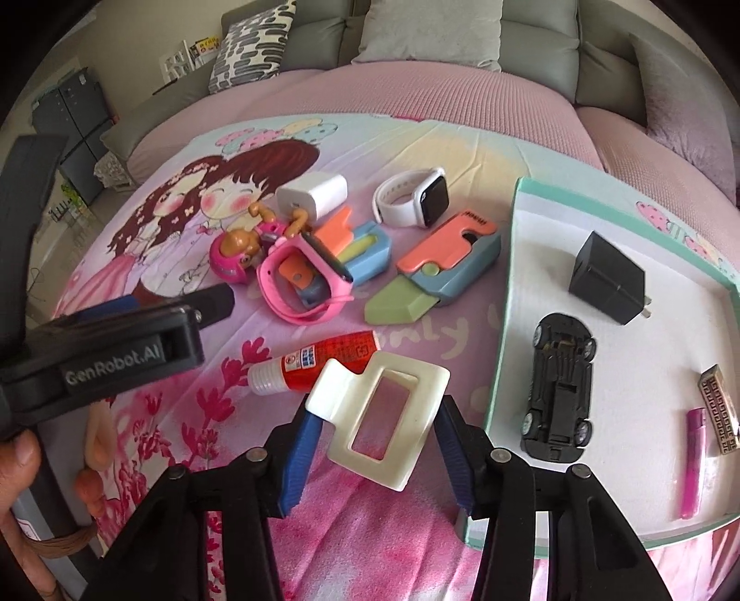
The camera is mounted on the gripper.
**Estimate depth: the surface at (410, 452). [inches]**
3.8 inches

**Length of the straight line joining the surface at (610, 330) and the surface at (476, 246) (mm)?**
109 millimetres

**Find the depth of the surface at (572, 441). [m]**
0.097 metres

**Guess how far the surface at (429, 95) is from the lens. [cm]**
36.0 centimetres

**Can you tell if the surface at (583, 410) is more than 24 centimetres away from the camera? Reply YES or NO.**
NO

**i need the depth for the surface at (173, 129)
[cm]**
61.1 centimetres

